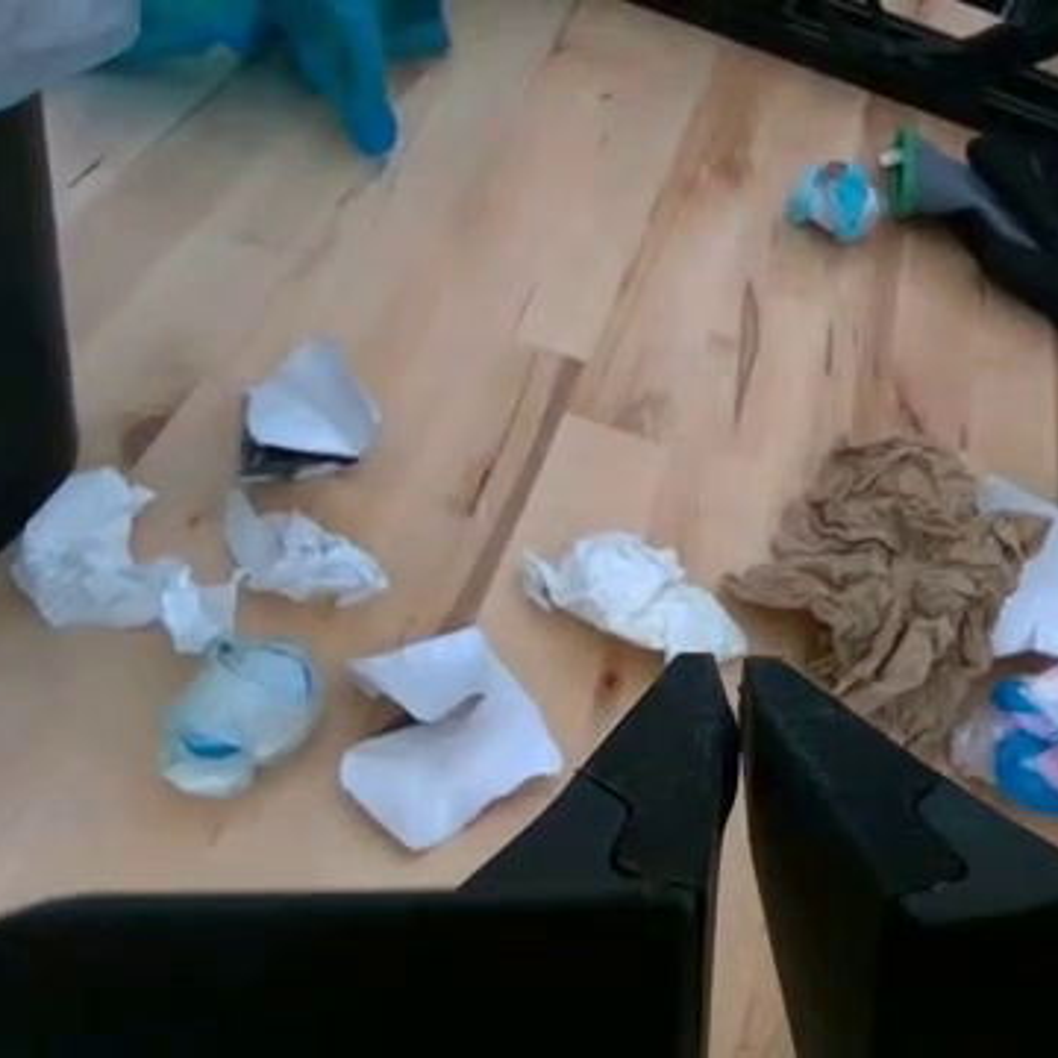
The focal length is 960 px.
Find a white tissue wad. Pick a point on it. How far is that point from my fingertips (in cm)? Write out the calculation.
Where the fingertips would meet: at (737, 706), depth ~ 11.0 cm
White tissue wad: at (427, 774), depth ~ 28.6 cm
Forward = object depth - fingertip depth = 28.6 - 11.0 = 17.6 cm
Right of the fingertips ~ -7.7 cm
Down from the fingertips ~ 5.1 cm
Total distance = sqrt(forward**2 + right**2 + down**2) = sqrt(17.6**2 + (-7.7)**2 + 5.1**2) = 19.9 cm
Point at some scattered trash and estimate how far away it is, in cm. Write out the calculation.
Location: (239, 721)
Opposite edges: (191, 793), (290, 644)
Size in pixels = sqrt((290 - 191)**2 + (793 - 644)**2) = 179 px
Real size ~ 4.7 cm
Depth = focal length * real size / size in pixels = 960 * 4.7 / 179 = 25.2 cm
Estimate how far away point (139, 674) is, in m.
0.29
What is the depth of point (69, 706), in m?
0.28
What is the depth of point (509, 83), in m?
0.53
